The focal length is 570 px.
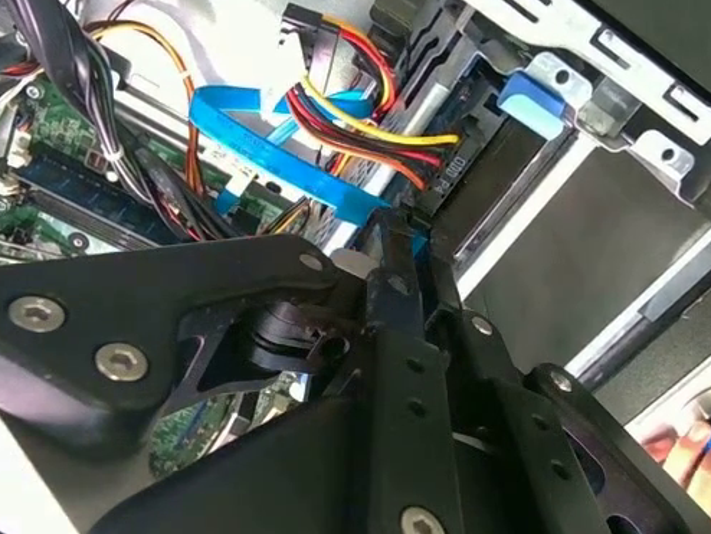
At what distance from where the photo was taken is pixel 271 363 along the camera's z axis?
0.352 ft

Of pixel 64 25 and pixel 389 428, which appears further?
pixel 64 25

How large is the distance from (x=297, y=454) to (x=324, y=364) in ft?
0.124

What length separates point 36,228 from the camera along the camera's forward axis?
32.7 centimetres

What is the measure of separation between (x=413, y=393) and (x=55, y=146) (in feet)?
0.939

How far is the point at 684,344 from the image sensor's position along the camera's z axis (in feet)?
0.515

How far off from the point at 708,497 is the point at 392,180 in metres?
0.338

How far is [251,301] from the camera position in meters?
0.097

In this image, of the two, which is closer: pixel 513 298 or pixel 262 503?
pixel 262 503

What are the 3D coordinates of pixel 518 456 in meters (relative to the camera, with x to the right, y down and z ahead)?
(0.024, 0.028, 0.083)

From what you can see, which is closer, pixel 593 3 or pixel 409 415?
pixel 409 415

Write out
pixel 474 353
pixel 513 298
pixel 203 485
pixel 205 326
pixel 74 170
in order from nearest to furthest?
1. pixel 203 485
2. pixel 205 326
3. pixel 474 353
4. pixel 513 298
5. pixel 74 170

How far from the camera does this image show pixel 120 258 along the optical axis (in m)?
0.085

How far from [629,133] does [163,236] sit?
23.0 centimetres

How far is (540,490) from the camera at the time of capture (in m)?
0.076

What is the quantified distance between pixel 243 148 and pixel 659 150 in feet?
0.367

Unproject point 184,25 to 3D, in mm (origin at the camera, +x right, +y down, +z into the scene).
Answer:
(-83, -118, 282)

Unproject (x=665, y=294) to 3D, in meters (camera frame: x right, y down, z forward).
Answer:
(0.086, 0.008, 0.156)

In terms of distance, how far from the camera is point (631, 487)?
0.320 feet

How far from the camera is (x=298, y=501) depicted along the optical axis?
6.6 centimetres

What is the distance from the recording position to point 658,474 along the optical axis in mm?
100

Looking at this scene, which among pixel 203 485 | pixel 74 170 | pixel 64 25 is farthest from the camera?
pixel 74 170
